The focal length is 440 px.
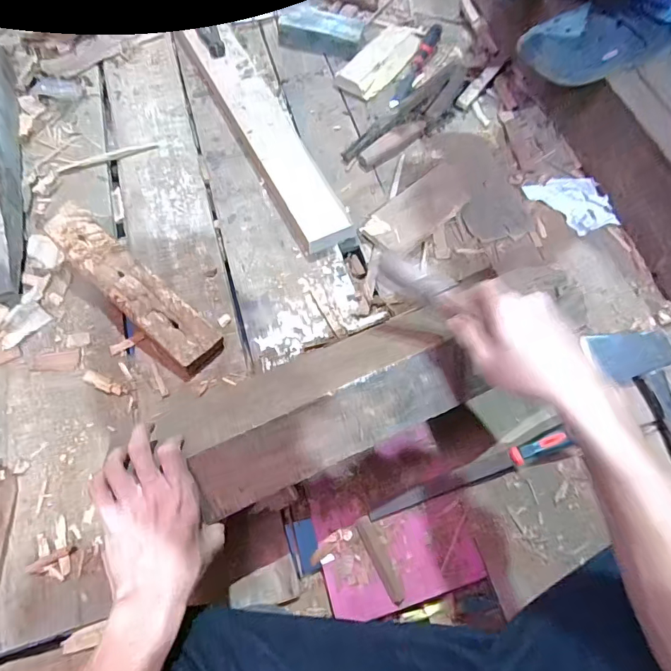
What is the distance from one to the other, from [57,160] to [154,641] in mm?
773

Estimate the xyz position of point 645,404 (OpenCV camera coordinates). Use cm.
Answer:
(43.3, 9.6, 61.4)

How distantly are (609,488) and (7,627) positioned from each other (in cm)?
63.3

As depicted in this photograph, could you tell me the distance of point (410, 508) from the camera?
0.555 metres

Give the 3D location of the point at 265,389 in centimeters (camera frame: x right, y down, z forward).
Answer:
(-7.8, 6.0, 48.9)

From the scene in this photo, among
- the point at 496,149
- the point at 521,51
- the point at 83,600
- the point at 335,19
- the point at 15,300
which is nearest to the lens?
the point at 83,600

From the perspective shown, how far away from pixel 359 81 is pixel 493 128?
270 millimetres

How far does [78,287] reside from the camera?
664 millimetres

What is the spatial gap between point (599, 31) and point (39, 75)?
0.992 meters

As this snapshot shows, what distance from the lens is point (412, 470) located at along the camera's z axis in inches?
22.60

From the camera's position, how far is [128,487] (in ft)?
1.261

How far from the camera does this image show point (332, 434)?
0.442 meters

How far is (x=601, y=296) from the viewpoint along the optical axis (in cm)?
69.6

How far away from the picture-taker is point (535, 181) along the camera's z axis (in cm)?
77.4

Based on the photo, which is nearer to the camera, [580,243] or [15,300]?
[15,300]

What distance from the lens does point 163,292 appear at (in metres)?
0.602

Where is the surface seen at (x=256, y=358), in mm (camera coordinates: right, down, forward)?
(-113, 33, 623)

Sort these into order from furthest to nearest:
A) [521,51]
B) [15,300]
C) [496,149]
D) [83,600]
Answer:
1. [496,149]
2. [521,51]
3. [15,300]
4. [83,600]

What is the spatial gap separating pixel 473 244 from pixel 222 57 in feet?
1.916

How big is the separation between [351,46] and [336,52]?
0.108 feet

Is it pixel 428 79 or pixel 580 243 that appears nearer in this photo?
pixel 580 243

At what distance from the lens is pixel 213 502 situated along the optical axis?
1.393ft

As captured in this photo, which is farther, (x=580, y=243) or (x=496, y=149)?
(x=496, y=149)
